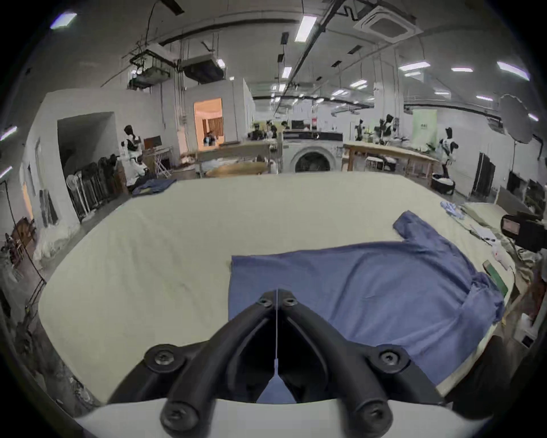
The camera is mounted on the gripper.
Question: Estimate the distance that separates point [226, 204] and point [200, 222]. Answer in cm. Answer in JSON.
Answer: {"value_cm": 15.0}

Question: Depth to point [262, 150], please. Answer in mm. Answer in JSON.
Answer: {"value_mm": 1448}

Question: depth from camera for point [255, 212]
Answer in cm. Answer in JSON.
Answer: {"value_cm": 53.6}

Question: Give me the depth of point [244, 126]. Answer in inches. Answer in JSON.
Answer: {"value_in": 211.7}

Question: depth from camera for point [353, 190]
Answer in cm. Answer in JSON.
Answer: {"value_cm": 71.6}

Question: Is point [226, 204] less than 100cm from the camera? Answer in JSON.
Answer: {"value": true}

